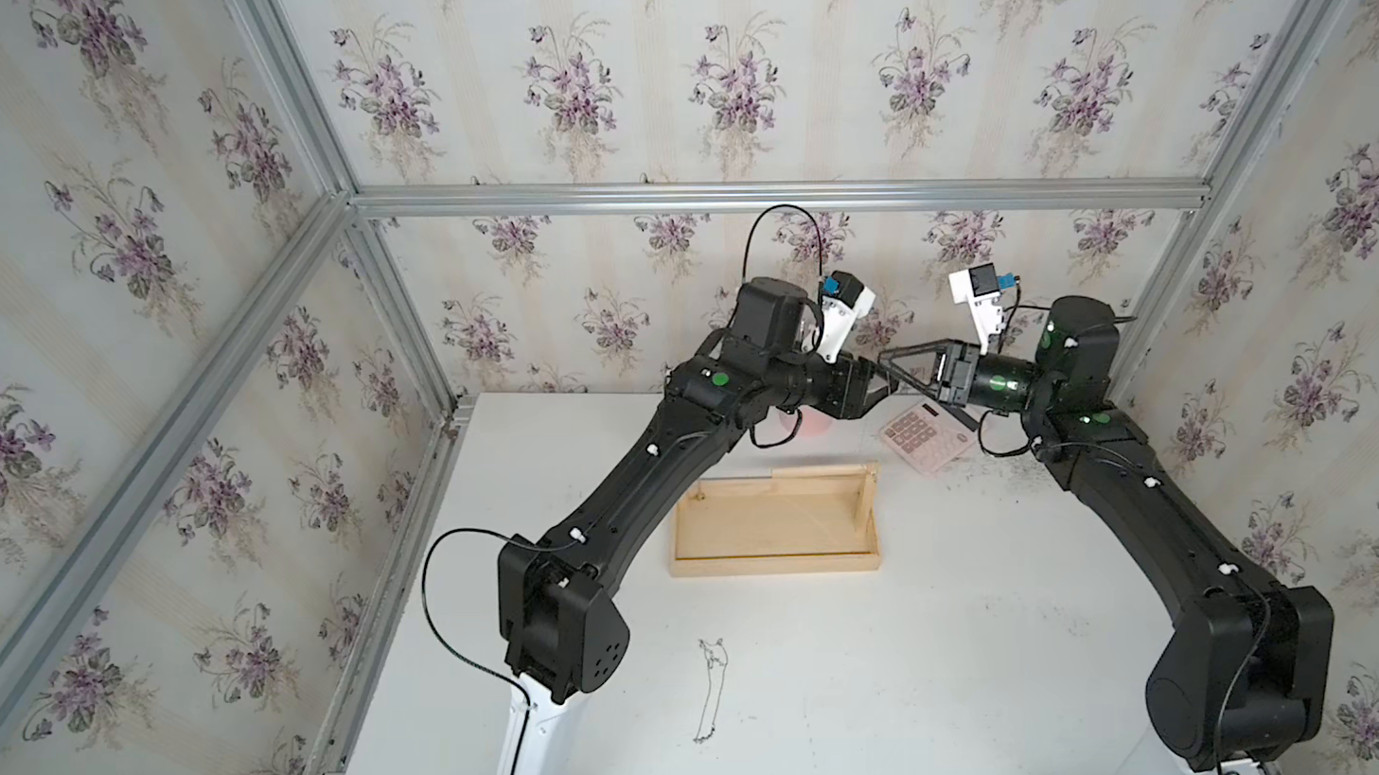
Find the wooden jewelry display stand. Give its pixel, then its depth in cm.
(824, 519), 106.7 cm
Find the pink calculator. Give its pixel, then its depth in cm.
(925, 435), 115.9 cm
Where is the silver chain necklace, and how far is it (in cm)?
(716, 658), 92.2 cm
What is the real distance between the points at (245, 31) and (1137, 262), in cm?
120.9
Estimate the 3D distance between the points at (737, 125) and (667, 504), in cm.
59.7
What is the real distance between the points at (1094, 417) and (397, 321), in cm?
100.5
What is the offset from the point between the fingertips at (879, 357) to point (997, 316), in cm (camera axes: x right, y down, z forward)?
11.4, -3.6, -4.1
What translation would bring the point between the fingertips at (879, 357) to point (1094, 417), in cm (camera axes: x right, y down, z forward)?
18.1, 7.3, -11.0
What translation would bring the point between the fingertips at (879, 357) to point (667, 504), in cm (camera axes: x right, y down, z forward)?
-20.9, 15.0, -17.6
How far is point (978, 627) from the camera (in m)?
0.95
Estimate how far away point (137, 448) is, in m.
0.64
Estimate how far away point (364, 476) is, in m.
1.00
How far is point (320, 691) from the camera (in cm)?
91.9
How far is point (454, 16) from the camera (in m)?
0.81
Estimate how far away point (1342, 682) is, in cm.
79.1
